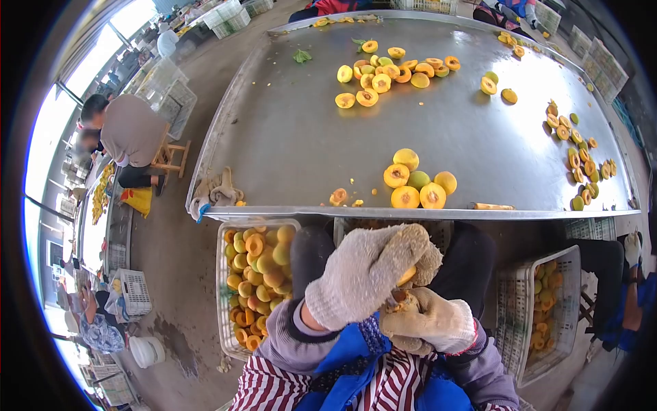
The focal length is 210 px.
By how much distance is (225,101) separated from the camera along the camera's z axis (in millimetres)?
685

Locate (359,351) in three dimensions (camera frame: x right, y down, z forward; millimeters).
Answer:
(26, 267, 321)

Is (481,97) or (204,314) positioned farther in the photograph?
(204,314)

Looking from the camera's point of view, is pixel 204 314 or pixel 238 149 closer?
pixel 238 149

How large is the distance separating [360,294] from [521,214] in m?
0.48

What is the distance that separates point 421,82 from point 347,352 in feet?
2.49

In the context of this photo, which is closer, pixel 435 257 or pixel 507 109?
pixel 435 257

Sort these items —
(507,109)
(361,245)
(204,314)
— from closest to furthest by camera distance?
(361,245) < (507,109) < (204,314)

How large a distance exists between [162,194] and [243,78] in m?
1.21

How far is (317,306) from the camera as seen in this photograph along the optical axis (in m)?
0.17

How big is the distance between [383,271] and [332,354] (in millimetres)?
297

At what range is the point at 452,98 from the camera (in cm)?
55.0

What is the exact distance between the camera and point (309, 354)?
0.20m

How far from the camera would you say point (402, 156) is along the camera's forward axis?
494 mm

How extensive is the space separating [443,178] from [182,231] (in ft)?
4.80

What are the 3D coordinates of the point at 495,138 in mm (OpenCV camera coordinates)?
(459, -210, 495)

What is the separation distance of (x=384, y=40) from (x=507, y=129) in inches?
24.35

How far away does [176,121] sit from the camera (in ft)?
4.64

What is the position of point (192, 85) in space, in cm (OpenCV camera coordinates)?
(-177.0, -140.4, 163.5)

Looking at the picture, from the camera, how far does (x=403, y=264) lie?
155 mm

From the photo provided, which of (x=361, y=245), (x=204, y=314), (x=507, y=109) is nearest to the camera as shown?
(x=361, y=245)

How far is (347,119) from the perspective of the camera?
1.949 ft

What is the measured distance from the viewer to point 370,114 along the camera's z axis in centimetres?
58.6
